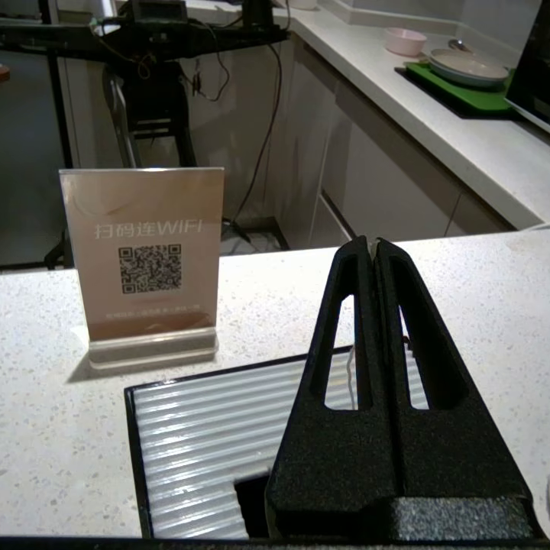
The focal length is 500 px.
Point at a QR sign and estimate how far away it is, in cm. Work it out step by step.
Pixel: (149, 262)
Endpoints: (121, 270), (181, 267)
Span in the image = √((181 - 121)² + (270 - 267)²) = 60 px
True span ≈ 4.3 cm
Depth = focal length · true span / span in the image = 500 · 4.3 / 60 = 35.8 cm
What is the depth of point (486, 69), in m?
1.155
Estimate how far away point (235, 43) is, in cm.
128.3
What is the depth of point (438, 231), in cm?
98.6
